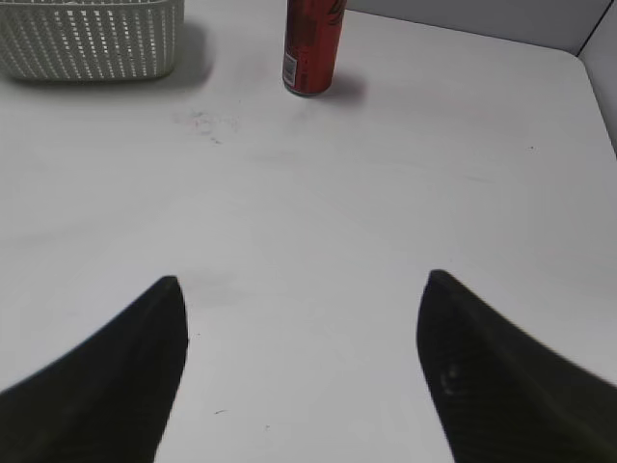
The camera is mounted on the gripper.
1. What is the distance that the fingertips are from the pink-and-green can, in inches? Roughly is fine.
Not in the image
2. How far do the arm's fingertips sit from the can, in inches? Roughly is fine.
About 15 inches
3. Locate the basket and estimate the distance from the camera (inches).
(92, 40), 17 inches
